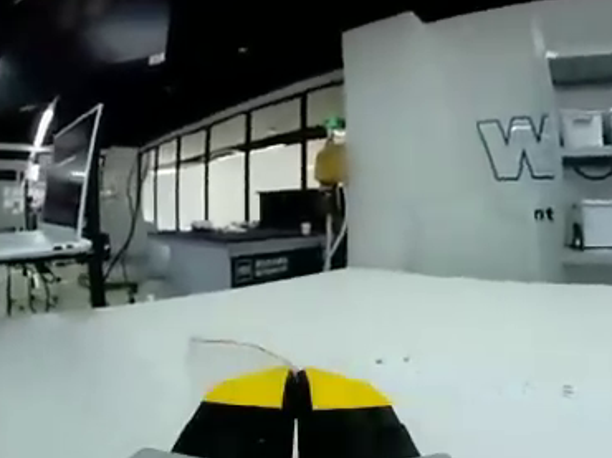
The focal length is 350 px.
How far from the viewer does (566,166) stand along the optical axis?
6.292 ft

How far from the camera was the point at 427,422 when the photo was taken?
0.878ft

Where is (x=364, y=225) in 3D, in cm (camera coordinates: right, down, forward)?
(48.4, -2.4, 286.1)

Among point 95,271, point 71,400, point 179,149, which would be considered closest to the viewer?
point 71,400

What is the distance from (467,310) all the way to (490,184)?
2044 millimetres

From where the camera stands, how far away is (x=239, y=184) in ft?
15.345

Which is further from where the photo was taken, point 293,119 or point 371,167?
point 293,119

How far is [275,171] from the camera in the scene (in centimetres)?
429.6

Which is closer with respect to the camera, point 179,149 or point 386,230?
point 386,230

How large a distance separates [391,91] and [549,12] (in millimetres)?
1573

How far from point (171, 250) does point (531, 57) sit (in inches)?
124.16

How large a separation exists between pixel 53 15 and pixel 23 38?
0.115 metres

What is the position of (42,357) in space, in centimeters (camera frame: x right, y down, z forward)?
(-33.0, 17.2, 32.9)

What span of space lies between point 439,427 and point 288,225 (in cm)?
285.9

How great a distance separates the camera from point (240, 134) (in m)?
4.637

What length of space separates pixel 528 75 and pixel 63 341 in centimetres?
290.2

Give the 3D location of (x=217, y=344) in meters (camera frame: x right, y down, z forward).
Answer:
(-0.122, 0.165, 0.465)

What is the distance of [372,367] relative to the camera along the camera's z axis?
0.396 m

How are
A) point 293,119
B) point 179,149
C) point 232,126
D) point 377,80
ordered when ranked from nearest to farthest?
point 377,80, point 293,119, point 232,126, point 179,149

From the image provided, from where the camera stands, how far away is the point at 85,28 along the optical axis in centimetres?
49.4

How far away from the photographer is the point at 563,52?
140.4cm

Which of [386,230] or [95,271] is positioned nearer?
[95,271]

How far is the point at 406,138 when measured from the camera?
2.644m
